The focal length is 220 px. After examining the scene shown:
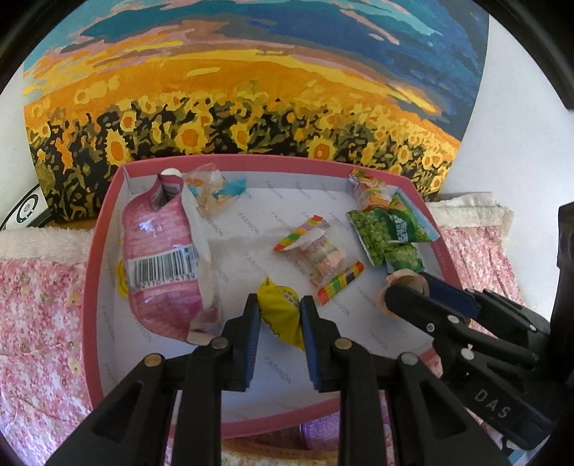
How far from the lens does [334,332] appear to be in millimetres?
86

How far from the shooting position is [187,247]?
71 millimetres

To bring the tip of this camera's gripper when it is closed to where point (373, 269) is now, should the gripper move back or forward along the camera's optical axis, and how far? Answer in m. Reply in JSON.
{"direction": "forward", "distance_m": 0.038}

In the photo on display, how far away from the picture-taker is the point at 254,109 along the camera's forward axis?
140mm

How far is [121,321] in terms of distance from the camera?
0.344ft

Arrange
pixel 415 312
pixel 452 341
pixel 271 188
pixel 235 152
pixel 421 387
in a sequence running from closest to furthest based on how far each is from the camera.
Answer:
pixel 421 387 → pixel 452 341 → pixel 415 312 → pixel 235 152 → pixel 271 188

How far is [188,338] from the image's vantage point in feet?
0.239

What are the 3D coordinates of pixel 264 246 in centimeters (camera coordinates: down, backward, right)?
(0.2, -15.6, -0.9)

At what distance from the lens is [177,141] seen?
0.140 metres

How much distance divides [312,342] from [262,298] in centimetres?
3.9

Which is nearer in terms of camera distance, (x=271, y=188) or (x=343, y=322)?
(x=343, y=322)

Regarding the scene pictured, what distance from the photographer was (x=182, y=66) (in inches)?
3.96

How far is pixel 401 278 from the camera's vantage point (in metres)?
0.125

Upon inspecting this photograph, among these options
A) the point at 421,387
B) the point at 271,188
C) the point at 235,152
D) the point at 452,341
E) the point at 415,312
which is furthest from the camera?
the point at 271,188

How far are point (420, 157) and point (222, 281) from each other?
252 mm

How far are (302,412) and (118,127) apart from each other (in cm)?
21.8

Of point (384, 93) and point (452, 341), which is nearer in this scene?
point (452, 341)

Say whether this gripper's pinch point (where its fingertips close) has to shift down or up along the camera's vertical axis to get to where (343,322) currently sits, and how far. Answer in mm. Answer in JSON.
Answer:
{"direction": "down", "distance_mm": 20}

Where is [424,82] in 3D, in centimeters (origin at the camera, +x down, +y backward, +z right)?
(-16.2, -13.7, 14.6)

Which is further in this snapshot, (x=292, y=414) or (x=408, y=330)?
(x=408, y=330)

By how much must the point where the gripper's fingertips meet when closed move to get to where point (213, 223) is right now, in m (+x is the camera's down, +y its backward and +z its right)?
(-0.050, -0.024, -0.046)

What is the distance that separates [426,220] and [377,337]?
0.107 m

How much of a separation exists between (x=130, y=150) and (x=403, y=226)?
223mm

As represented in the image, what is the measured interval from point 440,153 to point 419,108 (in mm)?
83

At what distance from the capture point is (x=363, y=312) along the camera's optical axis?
0.486ft

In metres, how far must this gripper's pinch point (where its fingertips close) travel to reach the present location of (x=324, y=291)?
0.031

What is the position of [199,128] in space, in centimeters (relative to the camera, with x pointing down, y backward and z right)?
(-8.5, -13.9, -5.8)
